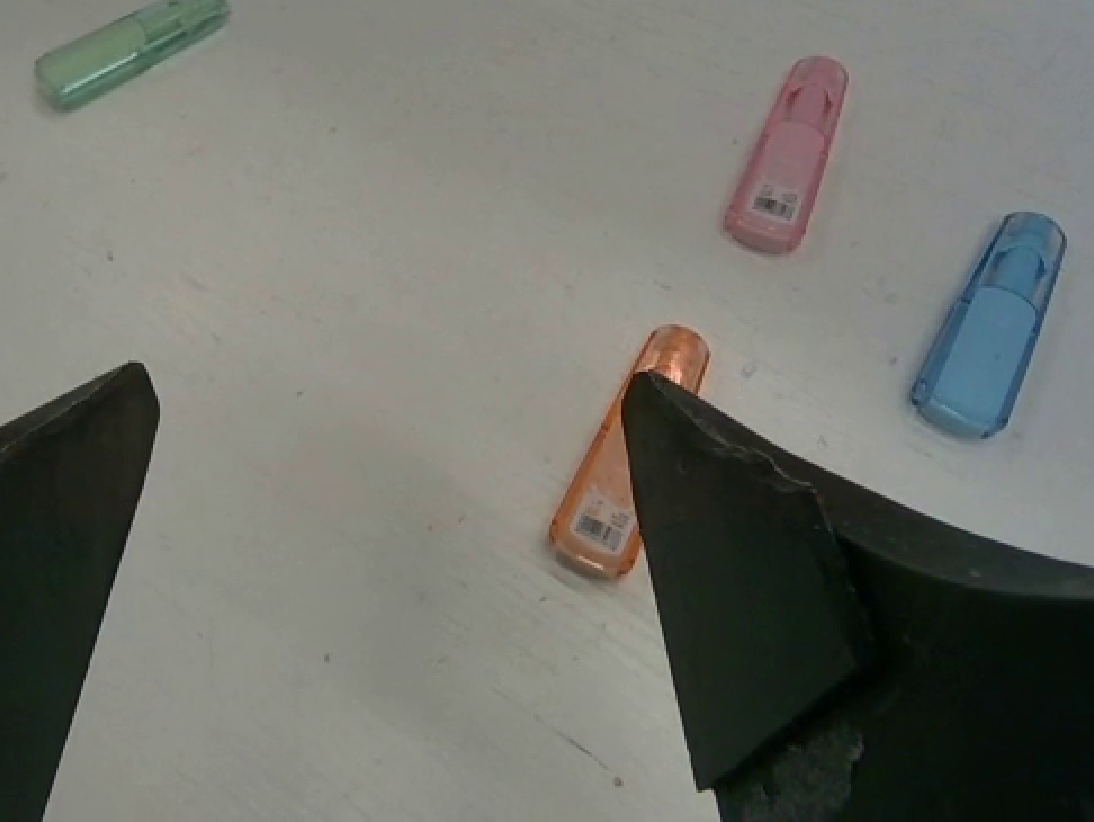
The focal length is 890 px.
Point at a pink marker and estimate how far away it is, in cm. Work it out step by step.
Pixel: (775, 197)
Edge pixels: (758, 139), (822, 167)
Apparent size = √((822 − 758)² + (167 − 139)²) = 70 px
Actual size ≈ 2.4 cm
Distance = focal length × actual size / apparent size = 890 × 2.4 / 70 = 30.5 cm
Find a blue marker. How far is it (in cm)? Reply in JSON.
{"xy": [971, 381], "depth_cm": 27.0}
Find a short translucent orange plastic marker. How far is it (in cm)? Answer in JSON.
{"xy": [595, 539], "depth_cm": 26.1}
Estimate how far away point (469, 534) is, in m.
0.28
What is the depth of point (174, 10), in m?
0.38
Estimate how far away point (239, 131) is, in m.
0.36
